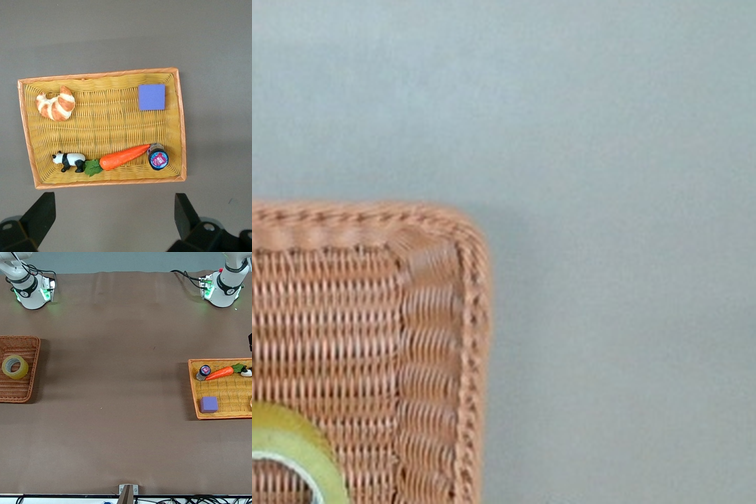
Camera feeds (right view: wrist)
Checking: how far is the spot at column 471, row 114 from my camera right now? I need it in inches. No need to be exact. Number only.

19

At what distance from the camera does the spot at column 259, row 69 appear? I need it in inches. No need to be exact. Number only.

17

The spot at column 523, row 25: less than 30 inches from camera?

Yes.

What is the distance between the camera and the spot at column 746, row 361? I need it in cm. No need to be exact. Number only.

56

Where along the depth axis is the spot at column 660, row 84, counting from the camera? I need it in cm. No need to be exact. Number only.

51

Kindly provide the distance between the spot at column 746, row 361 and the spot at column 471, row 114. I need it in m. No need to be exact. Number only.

0.25

